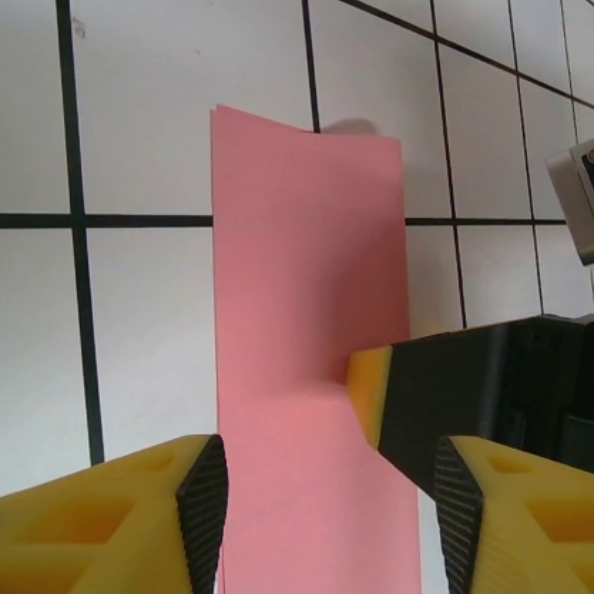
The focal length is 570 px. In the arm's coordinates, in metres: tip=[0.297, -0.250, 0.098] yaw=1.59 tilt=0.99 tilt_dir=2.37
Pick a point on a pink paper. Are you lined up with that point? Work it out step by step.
Pink paper: pixel (308, 234)
Going straight down, the gripper lands at: (90, 417)
Offset right in the image ≈ 0.080 m
Offset up in the image ≈ 0.063 m
Image right, in the arm's axes = (cos(yaw), sin(yaw)) = (cos(1.59), sin(1.59)) = (-0.019, 1.000)
Image up, in the arm's axes = (-sin(yaw), cos(yaw)) = (-1.000, -0.019)
Move = offset right · image right + offset up · image up = 0.080 · (-0.019, 1.000) + 0.063 · (-1.000, -0.019) = (-0.065, 0.079) m
Goal = tip + move = (0.297, -0.250) + (-0.065, 0.079) = (0.232, -0.171) m
Distance to move = √((-0.065)² + 0.079²) = 0.102 m
Lined up (within 0.02 m)? 0.102 ≥ 0.02, so no
